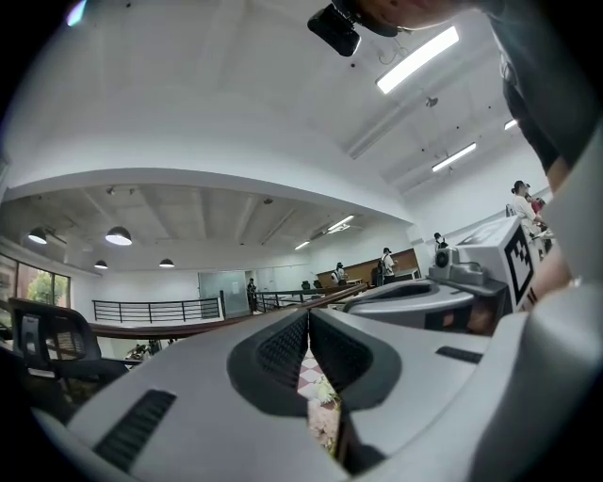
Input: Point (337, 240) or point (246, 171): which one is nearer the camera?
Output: point (246, 171)
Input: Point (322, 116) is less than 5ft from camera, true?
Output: no
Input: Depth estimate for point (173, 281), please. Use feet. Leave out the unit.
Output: 13.6
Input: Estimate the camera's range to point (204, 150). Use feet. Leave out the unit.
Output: 3.6
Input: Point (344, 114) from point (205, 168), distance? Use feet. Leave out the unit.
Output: 8.3
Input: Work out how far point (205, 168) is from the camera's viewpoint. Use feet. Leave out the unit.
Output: 3.4
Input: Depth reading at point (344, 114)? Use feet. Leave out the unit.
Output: 6.8
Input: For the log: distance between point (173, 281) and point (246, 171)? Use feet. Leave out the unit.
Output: 18.6
